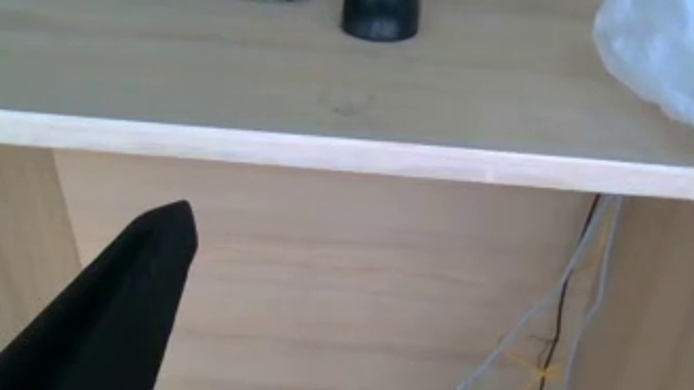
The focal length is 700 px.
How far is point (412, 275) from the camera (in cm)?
96.3
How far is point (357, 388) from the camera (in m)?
1.092
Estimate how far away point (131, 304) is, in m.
0.104
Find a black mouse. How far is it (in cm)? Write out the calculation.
Location: (382, 3)
Edges: (344, 5), (420, 5)
Size in the image = 420 - 344 = 76 px
Actual size ≈ 4.9 cm
Distance from the camera = focal length · actual size / size in the image = 700 · 4.9 / 76 = 45.1 cm
